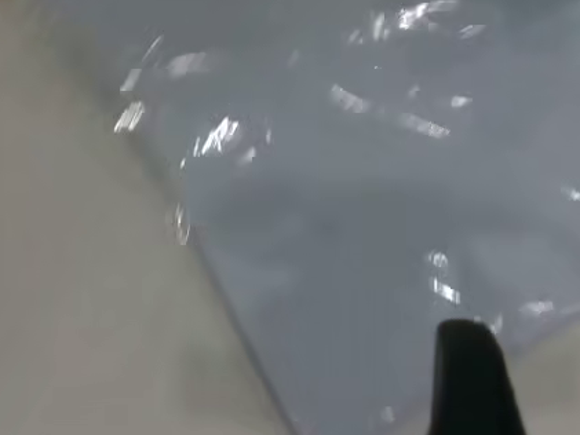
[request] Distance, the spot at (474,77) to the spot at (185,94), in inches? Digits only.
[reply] 4.8
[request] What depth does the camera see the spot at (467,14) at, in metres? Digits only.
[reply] 0.354
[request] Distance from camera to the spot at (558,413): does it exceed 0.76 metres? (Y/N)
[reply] N.
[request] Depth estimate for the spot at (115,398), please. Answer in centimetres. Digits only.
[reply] 35.6
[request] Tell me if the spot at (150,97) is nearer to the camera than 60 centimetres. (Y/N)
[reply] Y.
